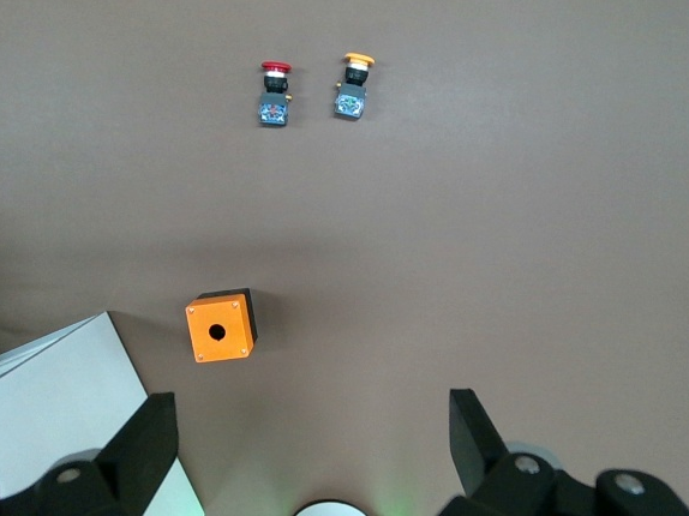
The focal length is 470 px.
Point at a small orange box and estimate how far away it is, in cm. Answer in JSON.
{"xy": [222, 323], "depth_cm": 60.2}
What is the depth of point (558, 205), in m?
0.64
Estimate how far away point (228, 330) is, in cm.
60.4
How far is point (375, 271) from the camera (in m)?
0.66
